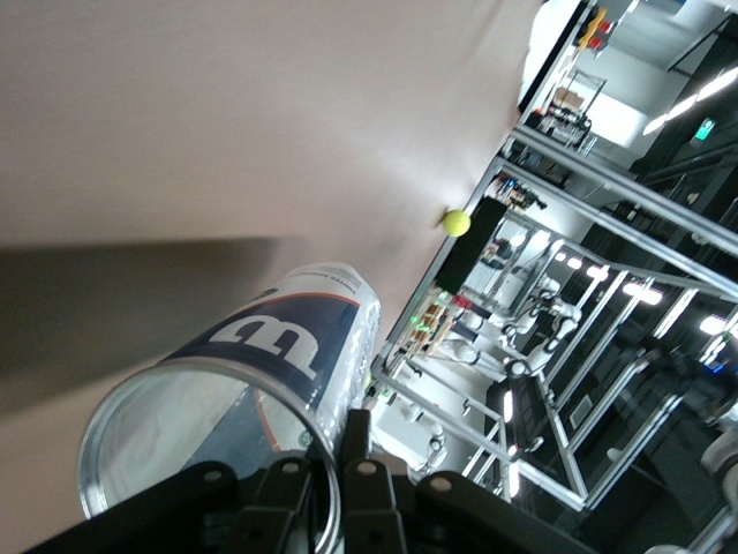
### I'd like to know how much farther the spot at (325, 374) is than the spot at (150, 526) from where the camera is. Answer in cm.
4.6

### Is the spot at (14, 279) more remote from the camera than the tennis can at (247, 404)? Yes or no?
no

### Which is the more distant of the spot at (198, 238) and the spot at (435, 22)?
spot at (435, 22)

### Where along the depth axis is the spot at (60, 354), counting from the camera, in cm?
17.8

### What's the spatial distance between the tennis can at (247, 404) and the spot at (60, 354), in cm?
7.7

